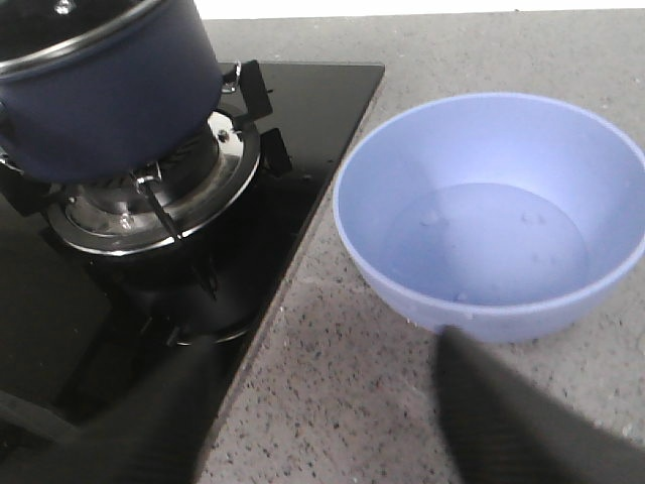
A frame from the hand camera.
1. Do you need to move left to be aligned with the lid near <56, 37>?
Yes
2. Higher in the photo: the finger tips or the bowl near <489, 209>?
The bowl near <489, 209>
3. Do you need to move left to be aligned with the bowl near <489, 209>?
No
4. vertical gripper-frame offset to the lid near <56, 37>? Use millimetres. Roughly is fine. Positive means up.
74
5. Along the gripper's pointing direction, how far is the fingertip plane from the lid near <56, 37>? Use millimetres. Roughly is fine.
176
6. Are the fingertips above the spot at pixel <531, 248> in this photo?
No
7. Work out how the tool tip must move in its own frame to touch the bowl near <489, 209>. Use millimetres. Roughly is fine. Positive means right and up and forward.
103, -23, 190
